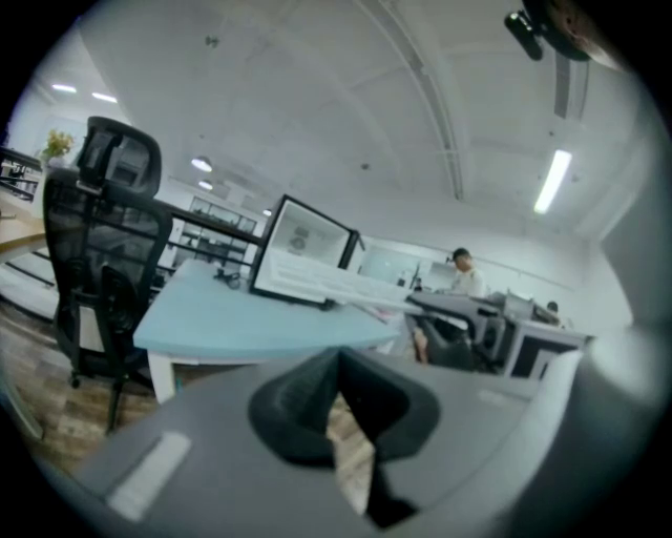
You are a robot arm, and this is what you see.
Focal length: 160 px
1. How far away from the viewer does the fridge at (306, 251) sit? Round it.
The estimated depth of the fridge at (306, 251) from the camera is 94 cm.
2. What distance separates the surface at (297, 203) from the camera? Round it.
The image puts the surface at (297, 203) at a depth of 66 cm.
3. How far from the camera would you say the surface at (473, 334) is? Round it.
The surface at (473, 334) is at a depth of 13 cm.
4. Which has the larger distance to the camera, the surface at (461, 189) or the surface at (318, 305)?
Ranking the surface at (461, 189) and the surface at (318, 305) by depth, the farther comes out as the surface at (461, 189).
